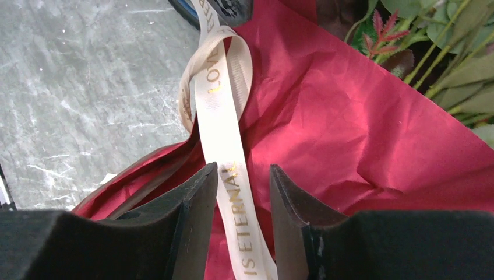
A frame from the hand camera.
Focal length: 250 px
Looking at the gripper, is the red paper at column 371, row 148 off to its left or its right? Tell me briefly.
I'd say right.
